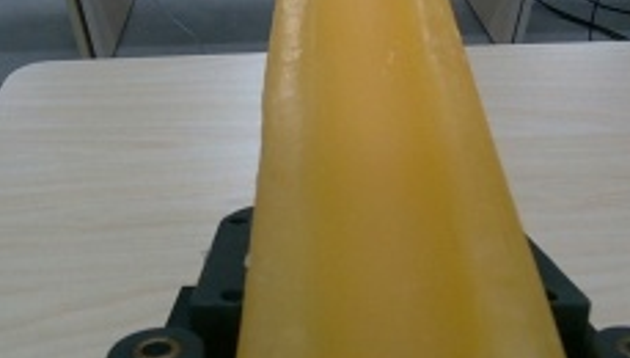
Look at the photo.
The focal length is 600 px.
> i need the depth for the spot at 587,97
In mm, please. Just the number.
412
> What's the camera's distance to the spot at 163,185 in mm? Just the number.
329
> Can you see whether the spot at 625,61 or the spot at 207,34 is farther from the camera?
spot at 207,34
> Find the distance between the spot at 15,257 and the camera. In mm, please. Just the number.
287
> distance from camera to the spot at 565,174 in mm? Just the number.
348
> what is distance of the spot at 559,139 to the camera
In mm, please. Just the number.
374
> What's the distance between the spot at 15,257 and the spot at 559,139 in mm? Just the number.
317
